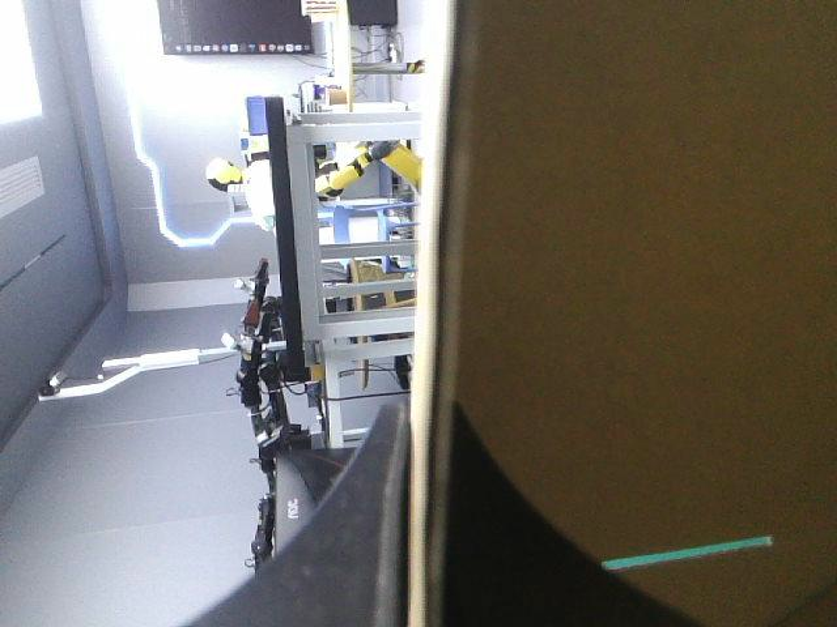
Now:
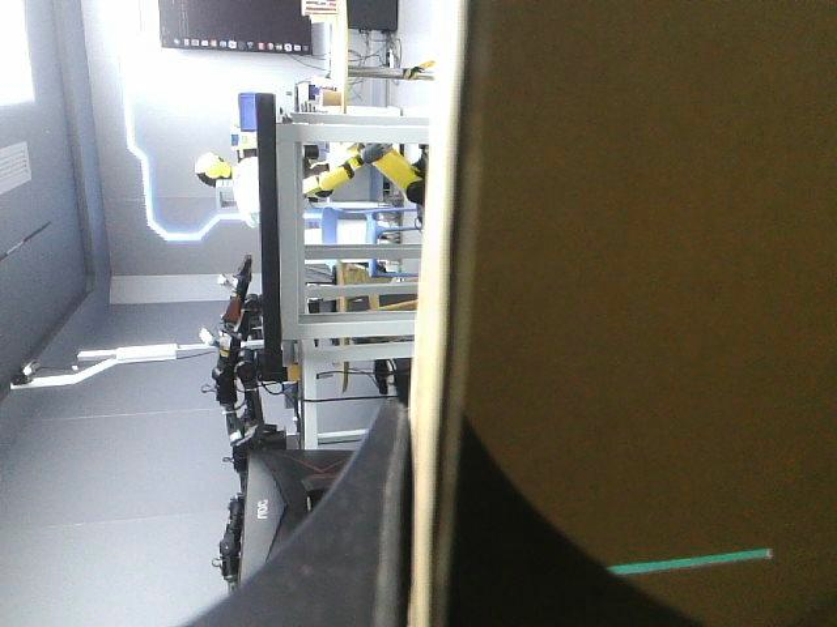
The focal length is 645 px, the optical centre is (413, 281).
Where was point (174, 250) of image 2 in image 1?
[189, 256]
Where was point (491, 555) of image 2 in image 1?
on the gripper
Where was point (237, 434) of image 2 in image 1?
[263, 435]
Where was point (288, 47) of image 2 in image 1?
[289, 48]
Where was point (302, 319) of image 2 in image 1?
[322, 319]
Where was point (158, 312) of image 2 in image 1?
[176, 318]
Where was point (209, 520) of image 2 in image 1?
[239, 521]
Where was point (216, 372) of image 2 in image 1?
[240, 375]
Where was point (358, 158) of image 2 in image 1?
[367, 155]
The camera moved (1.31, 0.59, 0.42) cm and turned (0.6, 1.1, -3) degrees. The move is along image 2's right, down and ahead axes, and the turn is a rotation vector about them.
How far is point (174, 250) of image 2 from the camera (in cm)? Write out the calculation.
In image 1: (189, 256)
Lens distortion: small
Corrected for the turn = (189, 256) rotated by (-0.6, -1.1, 3) degrees = (177, 251)
Parallax in x = 177 - 174 = 3 px, too small to triangulate
Estimated depth: about 576.4 cm
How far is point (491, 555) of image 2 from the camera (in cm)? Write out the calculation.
In image 1: it moves with the camera, so can't triangulate
Estimated depth: about 7.0 cm
